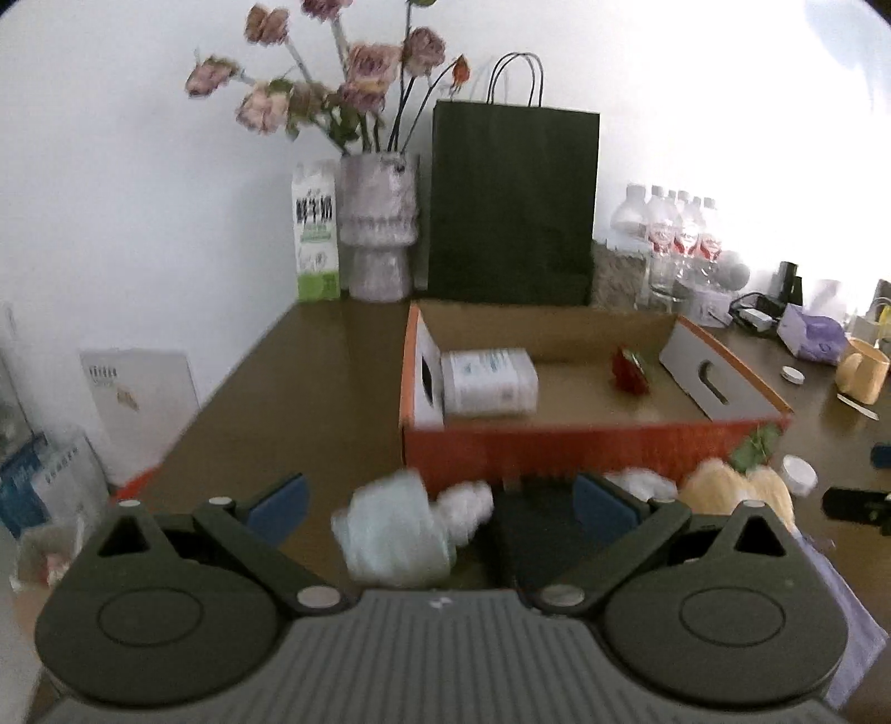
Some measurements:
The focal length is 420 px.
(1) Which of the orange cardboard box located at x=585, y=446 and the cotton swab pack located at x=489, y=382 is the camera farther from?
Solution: cotton swab pack
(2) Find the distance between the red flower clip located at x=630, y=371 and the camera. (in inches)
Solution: 16.1
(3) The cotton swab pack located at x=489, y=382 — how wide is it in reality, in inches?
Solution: 3.3
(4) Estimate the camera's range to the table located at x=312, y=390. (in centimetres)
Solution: 42.4
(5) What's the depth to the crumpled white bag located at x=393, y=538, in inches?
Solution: 7.8
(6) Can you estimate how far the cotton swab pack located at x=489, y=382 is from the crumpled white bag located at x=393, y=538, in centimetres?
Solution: 19.2
